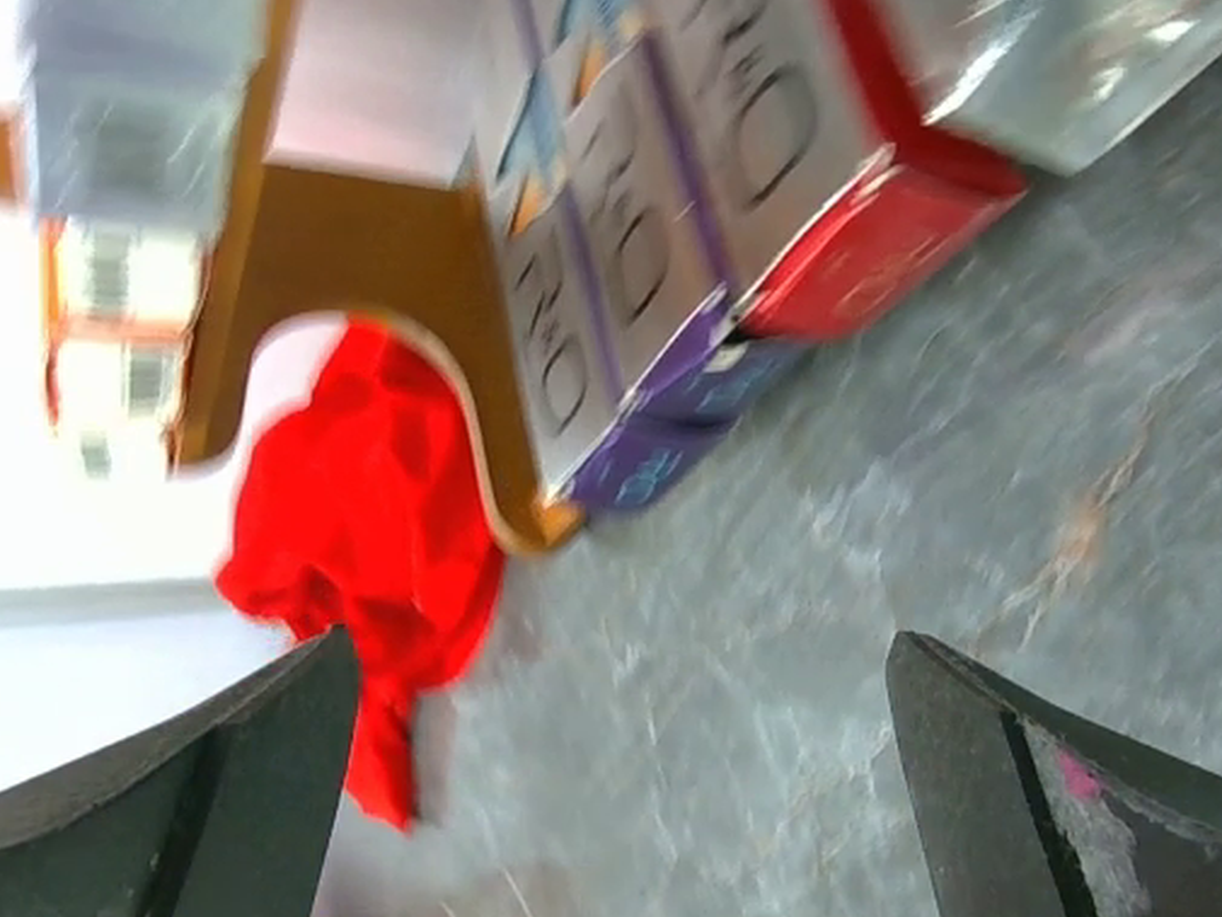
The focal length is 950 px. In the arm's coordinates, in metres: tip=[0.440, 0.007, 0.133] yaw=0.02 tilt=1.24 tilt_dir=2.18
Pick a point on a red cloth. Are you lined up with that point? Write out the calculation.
Red cloth: at (361, 528)
Going straight down, the gripper lands at: (1070, 624)
Offset right in the image ≈ -0.406 m
Offset up in the image ≈ 0.036 m
Image right, in the arm's axes = (cos(yaw), sin(yaw)) = (cos(0.02), sin(0.02)) = (1.000, 0.020)
Image up, in the arm's axes = (-sin(yaw), cos(yaw)) = (-0.020, 1.000)
Move = offset right × image right + offset up × image up = -0.406 × (1.000, 0.020) + 0.036 × (-0.020, 1.000) = (-0.407, 0.028) m
New position = tip + move = (0.440, 0.007) + (-0.407, 0.028) = (0.033, 0.035) m
Length of the move = √((-0.407)² + 0.028²) = 0.408 m
Lined up (within 0.02 m)? 0.408 ≥ 0.02, so no
